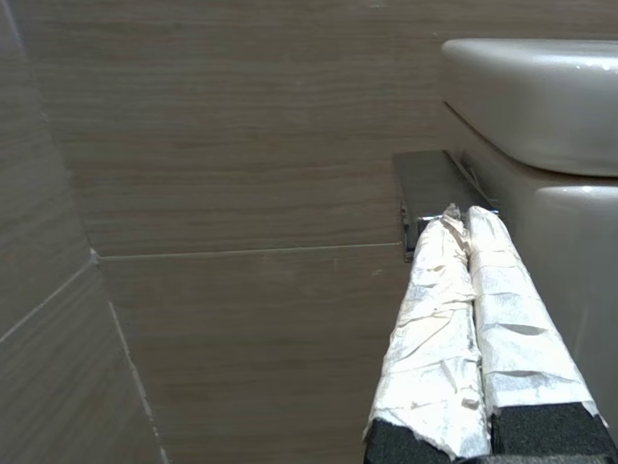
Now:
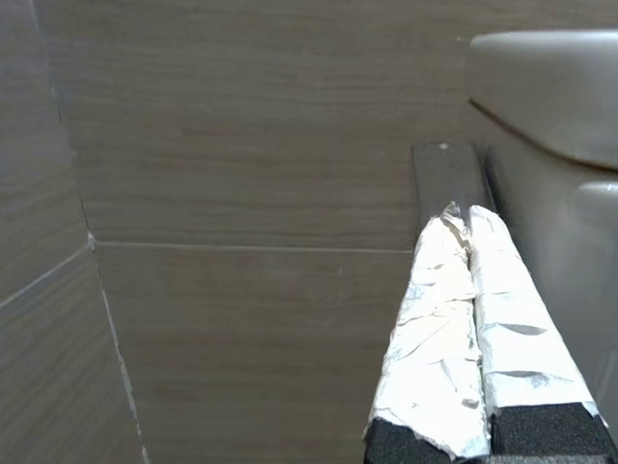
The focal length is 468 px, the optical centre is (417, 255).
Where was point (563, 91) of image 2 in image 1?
[521, 107]
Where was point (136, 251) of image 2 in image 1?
[138, 262]
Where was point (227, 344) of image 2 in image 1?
[234, 345]
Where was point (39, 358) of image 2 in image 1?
[58, 372]
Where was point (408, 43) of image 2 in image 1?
[385, 44]
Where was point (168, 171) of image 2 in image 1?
[162, 184]
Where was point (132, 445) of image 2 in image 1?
[151, 447]
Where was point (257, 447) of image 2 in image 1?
[270, 439]
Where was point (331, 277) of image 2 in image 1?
[328, 273]
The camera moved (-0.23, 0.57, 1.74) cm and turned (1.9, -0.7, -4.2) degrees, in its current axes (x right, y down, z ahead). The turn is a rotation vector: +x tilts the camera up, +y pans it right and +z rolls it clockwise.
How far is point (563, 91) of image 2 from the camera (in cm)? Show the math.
In image 1: (521, 107)
Lens distortion: small
Corrected for the turn = (521, 107) rotated by (-1.9, 0.7, 4.2) degrees = (536, 132)
Disparity in y = 132 - 91 = 41 px
Pixels from centre = 132 - 255 = -123 px
Depth = (focal length · move down - pixels from centre · move ahead) / disparity = (468 · 0.57 - (-123) · 1.74) / 41 = (266.76 - (-214.02)) / 41 = 480.78 / 41 = 11.7 cm
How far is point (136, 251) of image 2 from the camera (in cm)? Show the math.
In image 1: (138, 262)
Lens distortion: small
Corrected for the turn = (138, 262) rotated by (-1.9, 0.7, 4.2) degrees = (145, 257)
Disparity in x = 145 - 136 = 9 px, too small to triangulate
Depth by eye ≈ 37.9 cm
